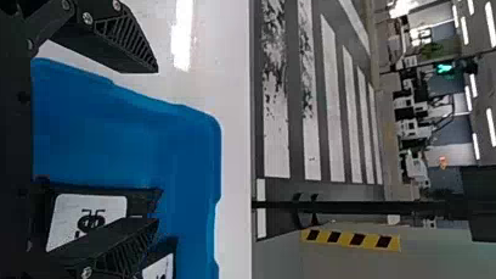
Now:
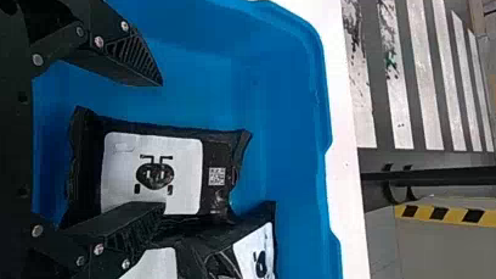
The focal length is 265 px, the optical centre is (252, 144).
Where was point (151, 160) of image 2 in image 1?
[89, 212]
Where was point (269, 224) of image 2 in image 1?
[171, 255]
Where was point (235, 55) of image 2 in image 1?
[159, 130]
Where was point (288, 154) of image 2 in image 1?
[191, 203]
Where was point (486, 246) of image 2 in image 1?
[365, 264]
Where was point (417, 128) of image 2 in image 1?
[325, 162]
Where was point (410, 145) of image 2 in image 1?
[318, 177]
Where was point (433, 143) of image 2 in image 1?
[336, 175]
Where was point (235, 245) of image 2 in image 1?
[143, 270]
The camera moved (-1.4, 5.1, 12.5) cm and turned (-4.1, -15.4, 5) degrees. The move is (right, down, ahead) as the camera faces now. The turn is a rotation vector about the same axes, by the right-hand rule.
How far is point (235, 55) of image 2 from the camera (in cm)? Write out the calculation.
Match in image 1: (159, 130)
Lens distortion: small
Without the rotation = (159, 130) rotated by (4.1, 15.4, -5) degrees = (232, 117)
Disparity in y = 117 - 55 = 62 px
Pixels from centre = 117 - 144 = -27 px
Depth = (focal length * move down - pixels from centre * move ahead) / disparity = (265 * 5.1 - (-27) * 12.5) / 62 = (1351.5 - (-337.5)) / 62 = 1689 / 62 = 27.2 cm
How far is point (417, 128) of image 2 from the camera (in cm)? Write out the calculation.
Match in image 1: (325, 162)
Lens distortion: small
Without the rotation = (325, 162) rotated by (4.1, 15.4, -5) degrees = (410, 133)
Disparity in x = 410 - 417 = -7 px, too small to triangulate
Depth ≈ 262.3 cm
